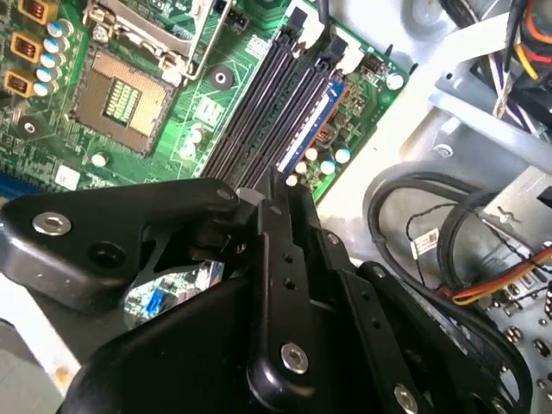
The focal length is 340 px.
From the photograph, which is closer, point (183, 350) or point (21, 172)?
point (183, 350)

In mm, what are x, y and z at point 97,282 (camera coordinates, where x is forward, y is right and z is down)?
(63, -33, 14)

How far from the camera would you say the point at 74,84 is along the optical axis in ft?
0.55

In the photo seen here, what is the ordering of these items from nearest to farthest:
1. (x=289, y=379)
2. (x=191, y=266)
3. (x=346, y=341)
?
(x=289, y=379)
(x=346, y=341)
(x=191, y=266)

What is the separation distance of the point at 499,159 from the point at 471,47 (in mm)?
91

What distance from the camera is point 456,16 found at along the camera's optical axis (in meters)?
0.15

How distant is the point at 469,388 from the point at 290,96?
5.38 inches

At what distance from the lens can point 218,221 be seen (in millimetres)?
103

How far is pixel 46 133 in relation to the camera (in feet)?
0.59

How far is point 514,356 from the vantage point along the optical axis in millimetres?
193

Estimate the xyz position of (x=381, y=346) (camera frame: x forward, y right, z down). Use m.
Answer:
(0.076, 0.024, 0.031)

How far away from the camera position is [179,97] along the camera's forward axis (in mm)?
172

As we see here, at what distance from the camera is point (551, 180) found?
0.485 ft

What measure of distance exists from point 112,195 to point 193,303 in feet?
0.11

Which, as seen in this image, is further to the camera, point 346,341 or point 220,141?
point 220,141

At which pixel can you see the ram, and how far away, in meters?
(309, 129), 0.155 meters

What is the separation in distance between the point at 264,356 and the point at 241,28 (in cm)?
13.8

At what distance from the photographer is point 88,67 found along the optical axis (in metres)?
0.16
